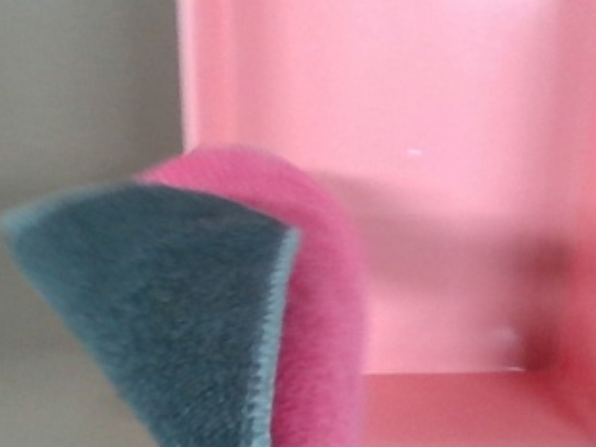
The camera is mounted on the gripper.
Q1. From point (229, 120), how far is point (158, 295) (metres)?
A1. 0.301 metres or so.

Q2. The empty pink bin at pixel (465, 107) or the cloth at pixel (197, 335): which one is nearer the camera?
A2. The cloth is nearer the lens.

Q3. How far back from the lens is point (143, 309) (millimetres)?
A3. Roughly 157 millimetres from the viewpoint.

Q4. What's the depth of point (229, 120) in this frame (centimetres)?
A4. Roughly 44.9 centimetres.

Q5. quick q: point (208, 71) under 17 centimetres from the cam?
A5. no

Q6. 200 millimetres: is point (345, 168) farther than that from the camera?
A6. yes

